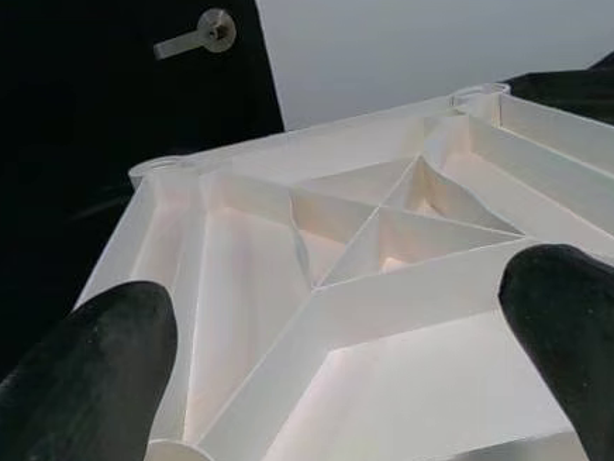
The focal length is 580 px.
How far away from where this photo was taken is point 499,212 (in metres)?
0.339

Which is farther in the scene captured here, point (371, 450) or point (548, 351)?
point (371, 450)

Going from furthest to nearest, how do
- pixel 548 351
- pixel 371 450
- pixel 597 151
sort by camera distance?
pixel 597 151 > pixel 371 450 > pixel 548 351

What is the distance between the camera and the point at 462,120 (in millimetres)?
446

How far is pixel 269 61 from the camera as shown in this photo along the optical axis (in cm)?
70.0

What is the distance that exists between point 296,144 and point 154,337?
1.256ft

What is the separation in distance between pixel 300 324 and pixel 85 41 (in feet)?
2.293

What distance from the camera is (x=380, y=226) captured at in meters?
0.317

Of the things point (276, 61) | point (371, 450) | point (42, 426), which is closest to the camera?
point (42, 426)

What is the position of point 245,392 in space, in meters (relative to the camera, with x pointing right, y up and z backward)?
(-0.022, -0.058, -0.202)

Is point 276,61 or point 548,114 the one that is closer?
point 548,114

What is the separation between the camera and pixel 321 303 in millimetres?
244

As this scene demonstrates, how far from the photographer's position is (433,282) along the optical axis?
247mm

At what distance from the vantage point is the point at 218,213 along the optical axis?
430 millimetres

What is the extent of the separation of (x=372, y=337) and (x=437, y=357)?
0.029 metres

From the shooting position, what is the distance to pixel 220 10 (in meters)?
0.764

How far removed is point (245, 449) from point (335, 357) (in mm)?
60

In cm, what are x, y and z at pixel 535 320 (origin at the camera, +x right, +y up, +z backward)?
(3.8, -1.5, -9.5)

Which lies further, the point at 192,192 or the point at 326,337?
the point at 192,192

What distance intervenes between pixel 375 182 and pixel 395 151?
7.8 centimetres

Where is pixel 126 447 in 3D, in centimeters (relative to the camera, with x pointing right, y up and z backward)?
(-2.5, -3.1, -8.0)

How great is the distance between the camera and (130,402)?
8.2cm
